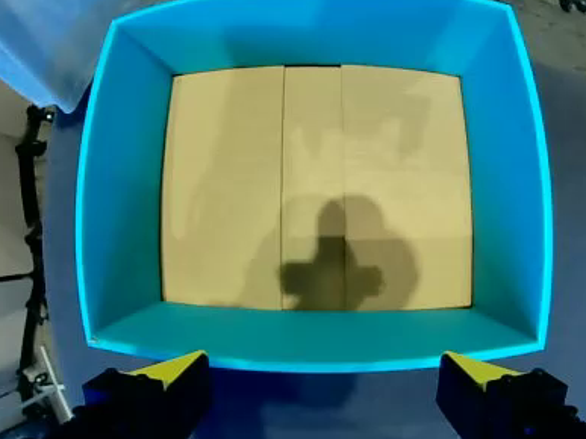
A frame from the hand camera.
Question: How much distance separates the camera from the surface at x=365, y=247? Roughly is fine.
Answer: 13 inches

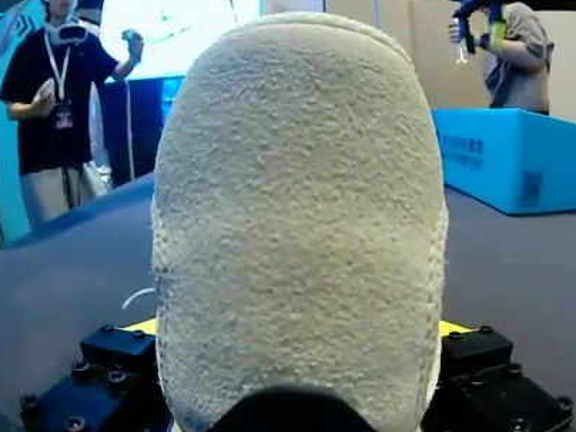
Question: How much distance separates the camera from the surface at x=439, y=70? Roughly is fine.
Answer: 67 inches

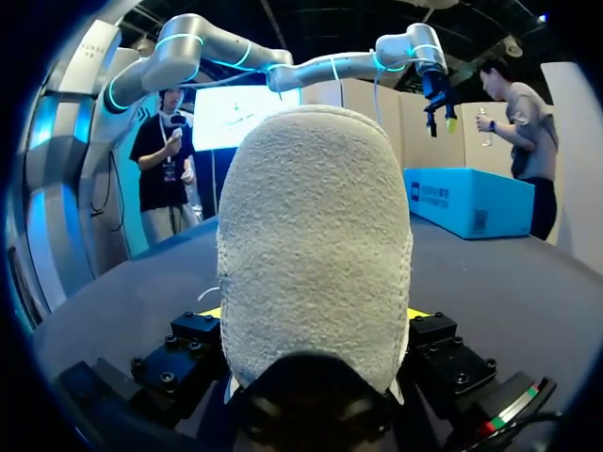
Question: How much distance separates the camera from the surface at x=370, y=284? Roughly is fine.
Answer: 2 inches

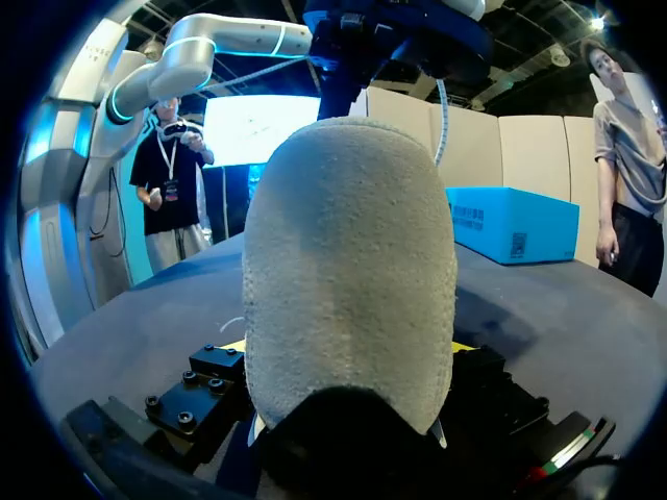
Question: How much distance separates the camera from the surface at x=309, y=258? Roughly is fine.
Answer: 2 inches

